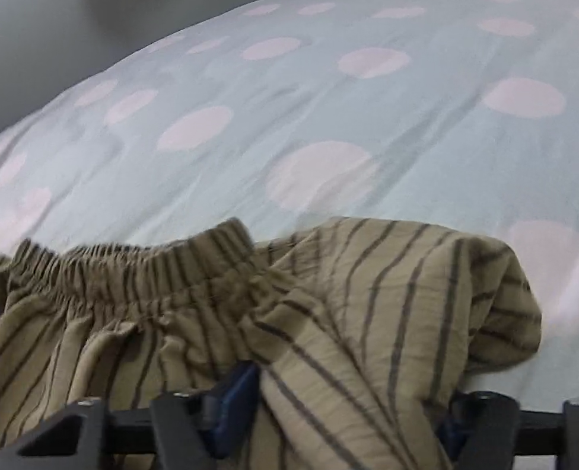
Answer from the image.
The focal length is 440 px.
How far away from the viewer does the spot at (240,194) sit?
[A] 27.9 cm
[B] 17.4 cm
A
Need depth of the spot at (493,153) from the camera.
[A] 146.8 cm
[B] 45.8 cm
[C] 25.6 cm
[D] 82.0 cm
C
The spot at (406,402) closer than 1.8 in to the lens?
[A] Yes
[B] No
B
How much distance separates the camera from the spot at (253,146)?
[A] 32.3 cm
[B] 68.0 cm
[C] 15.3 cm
A
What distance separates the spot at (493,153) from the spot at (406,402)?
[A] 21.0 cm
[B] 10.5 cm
A
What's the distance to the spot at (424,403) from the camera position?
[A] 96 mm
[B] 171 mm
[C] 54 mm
A
